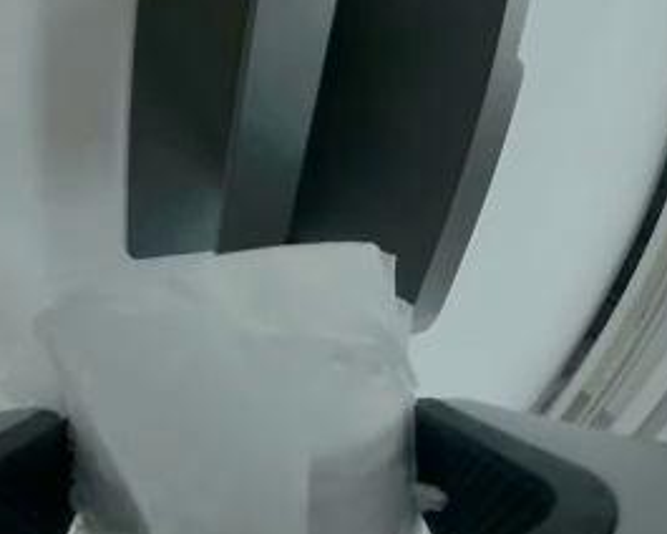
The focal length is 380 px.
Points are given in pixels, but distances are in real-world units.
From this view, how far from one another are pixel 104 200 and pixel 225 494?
4.96 inches

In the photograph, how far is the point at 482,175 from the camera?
127mm

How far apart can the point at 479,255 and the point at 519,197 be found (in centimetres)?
7.9

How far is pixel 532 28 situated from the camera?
0.276m

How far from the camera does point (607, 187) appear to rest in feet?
2.203

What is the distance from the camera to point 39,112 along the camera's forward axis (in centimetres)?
10.7

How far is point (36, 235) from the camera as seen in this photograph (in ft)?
0.420

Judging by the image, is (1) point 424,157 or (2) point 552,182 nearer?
(1) point 424,157

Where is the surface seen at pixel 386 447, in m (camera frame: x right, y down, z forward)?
(0.015, 0.047, 0.097)

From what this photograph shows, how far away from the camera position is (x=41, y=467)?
0.071 metres

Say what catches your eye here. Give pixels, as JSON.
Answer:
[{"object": "dark grey toilet paper holder", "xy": [325, 51]}]

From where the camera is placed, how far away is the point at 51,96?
0.354ft

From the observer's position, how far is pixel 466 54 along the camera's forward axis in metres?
0.109

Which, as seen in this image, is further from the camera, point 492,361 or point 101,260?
point 492,361

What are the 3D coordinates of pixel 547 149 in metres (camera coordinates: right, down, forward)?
(0.243, -0.124, 0.396)

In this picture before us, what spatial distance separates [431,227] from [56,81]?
15.0 centimetres

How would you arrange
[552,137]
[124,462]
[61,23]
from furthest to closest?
[552,137], [61,23], [124,462]

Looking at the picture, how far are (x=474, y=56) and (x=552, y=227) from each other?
50.4 centimetres
